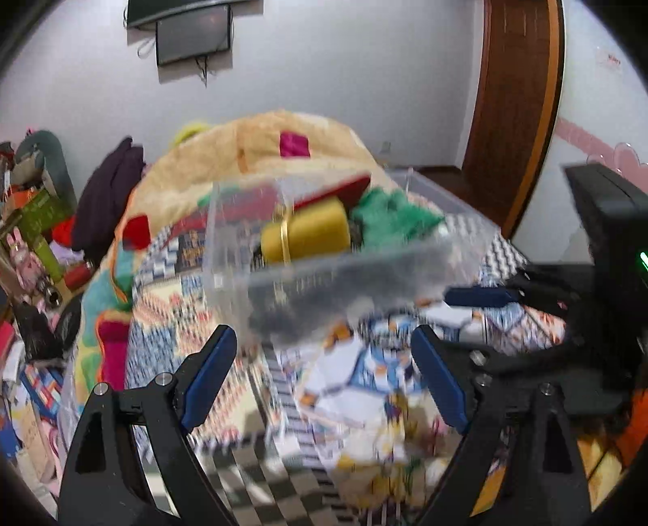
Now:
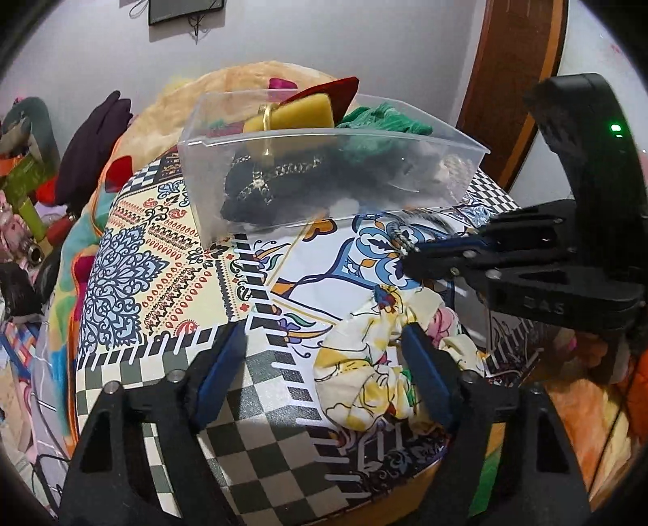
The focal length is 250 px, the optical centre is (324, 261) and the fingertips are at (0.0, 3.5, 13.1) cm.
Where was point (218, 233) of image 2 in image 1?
[246, 341]
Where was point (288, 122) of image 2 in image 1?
[305, 237]
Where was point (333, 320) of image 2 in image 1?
[351, 423]
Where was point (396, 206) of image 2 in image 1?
[408, 299]
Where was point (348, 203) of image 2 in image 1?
[364, 301]
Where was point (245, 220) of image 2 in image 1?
[270, 329]
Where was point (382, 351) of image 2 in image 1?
[387, 453]
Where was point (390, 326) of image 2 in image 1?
[395, 435]
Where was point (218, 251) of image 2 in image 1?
[249, 362]
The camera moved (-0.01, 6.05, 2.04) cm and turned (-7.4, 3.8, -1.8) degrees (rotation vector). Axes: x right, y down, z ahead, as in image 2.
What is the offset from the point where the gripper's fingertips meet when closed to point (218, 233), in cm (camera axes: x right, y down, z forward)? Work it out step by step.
In image 1: (246, 341)
Lens distortion: too large to triangulate
Depth ≈ 15.8 cm
Right of the camera ≈ -7.2 cm
Down from the camera ≈ -1.9 cm
Offset = (right, down, depth) - fingertips = (-7.2, -1.9, 15.8) - (0.0, 3.5, 13.1) = (-7.2, -5.4, 2.7) cm
Between the fingers? no
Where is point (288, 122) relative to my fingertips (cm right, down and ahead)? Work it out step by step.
In image 1: (305, 237)
Lens distortion: too large to triangulate
Depth ≈ 14.3 cm
Right of the camera ≈ -2.4 cm
Down from the camera ≈ -9.0 cm
Offset = (right, down, depth) - fingertips = (-2.4, -9.0, 14.3) - (0.0, 3.5, 13.1) = (-2.4, -12.5, 1.2) cm
Between the fingers? no
